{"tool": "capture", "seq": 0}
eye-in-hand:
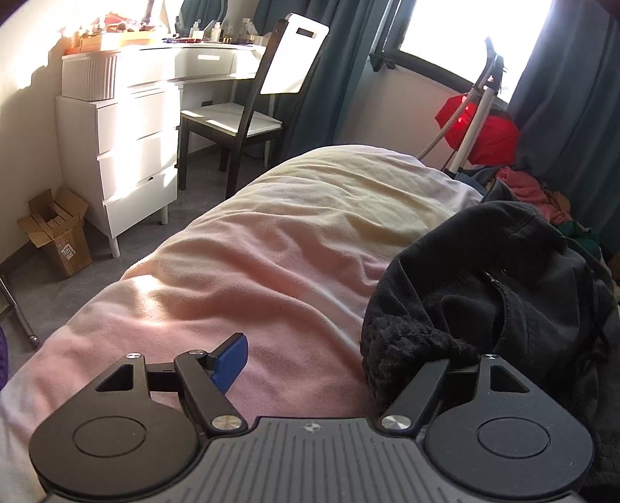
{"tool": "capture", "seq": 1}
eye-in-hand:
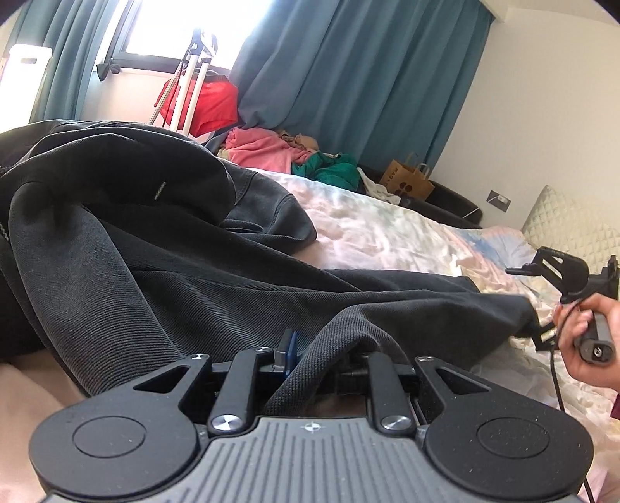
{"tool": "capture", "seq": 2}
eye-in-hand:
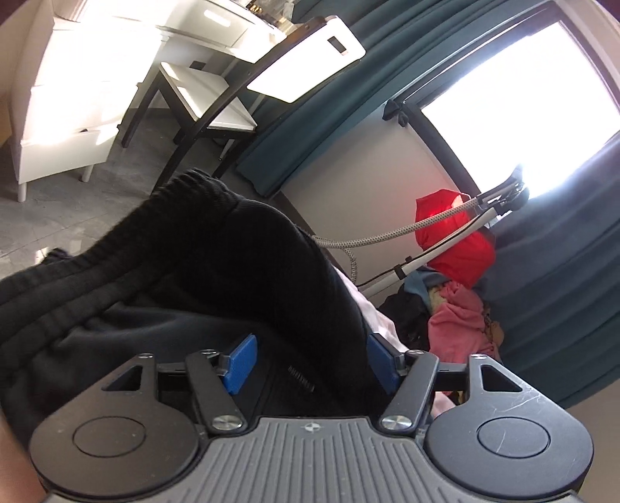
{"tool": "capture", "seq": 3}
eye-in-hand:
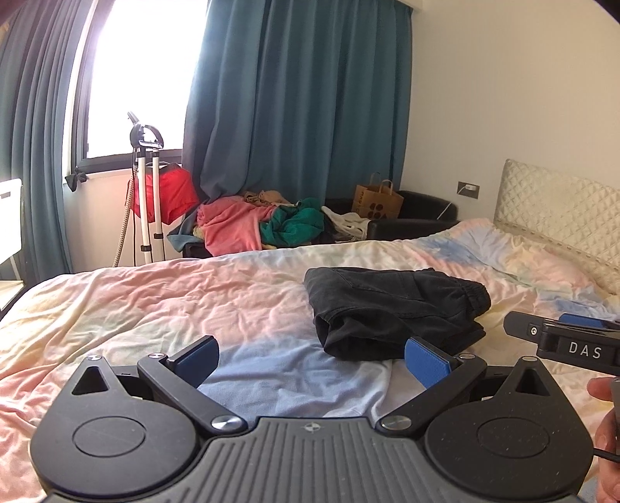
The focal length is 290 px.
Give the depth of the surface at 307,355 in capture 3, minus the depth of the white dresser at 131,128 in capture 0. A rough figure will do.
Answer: -29 centimeters
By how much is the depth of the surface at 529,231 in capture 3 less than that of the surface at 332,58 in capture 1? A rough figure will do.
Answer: 32 centimeters
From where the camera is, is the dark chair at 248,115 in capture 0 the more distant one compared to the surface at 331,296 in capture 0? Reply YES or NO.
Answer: YES
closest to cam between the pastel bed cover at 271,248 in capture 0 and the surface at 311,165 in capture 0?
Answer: the pastel bed cover at 271,248 in capture 0
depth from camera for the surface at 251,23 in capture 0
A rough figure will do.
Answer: approximately 116 centimeters
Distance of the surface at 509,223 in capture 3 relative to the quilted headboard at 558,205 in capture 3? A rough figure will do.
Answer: approximately 32 centimeters
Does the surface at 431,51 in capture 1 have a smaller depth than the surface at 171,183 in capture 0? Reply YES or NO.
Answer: NO
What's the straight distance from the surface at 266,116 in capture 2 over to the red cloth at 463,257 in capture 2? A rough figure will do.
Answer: approximately 121 centimeters
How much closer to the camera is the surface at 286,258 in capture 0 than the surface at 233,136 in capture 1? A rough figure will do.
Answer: 107 centimeters
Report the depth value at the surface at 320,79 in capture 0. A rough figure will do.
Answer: approximately 147 centimeters
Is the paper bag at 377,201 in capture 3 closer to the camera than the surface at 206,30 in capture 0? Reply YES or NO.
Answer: NO
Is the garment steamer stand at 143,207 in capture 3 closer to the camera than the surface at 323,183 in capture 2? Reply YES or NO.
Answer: YES
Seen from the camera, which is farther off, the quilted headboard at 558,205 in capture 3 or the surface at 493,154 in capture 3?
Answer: the surface at 493,154 in capture 3
